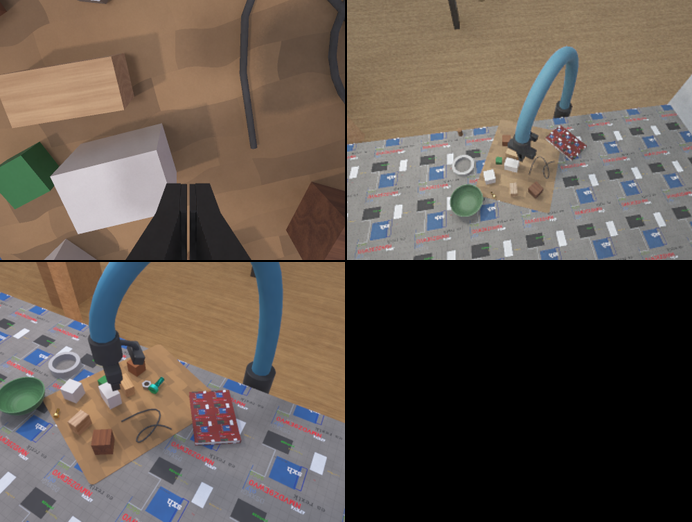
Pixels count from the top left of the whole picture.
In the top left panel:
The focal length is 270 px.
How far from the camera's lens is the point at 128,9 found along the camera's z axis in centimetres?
15.9

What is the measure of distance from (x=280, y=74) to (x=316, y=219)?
3.99 inches

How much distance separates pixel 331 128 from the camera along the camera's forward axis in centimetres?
17.9

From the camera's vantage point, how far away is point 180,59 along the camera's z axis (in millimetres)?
168

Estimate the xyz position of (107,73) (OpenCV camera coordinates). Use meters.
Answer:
(-0.033, -0.029, 0.138)

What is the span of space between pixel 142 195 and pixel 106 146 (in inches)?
1.56

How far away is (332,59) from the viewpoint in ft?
0.53

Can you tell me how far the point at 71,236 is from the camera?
0.701ft

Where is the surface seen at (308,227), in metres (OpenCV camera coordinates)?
(0.096, 0.069, 0.182)

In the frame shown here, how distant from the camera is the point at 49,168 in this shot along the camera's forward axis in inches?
7.22

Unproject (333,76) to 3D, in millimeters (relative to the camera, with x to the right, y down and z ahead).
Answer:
(103, -34, 164)

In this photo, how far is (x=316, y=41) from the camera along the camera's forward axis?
6.36 inches

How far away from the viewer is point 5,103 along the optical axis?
145 mm

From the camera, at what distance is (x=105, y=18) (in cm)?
16.1
